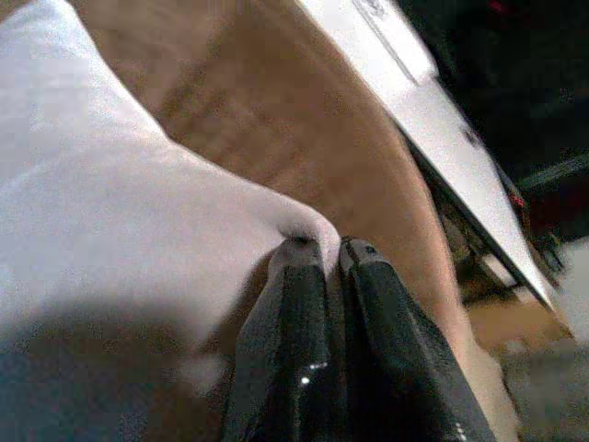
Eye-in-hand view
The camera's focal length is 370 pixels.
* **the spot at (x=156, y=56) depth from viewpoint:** 46.6 cm
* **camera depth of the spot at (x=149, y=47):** 45.7 cm
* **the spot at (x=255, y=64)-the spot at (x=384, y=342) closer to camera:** The spot at (x=384, y=342)
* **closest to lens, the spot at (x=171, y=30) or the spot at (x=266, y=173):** The spot at (x=171, y=30)
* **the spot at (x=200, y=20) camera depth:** 47.2 cm
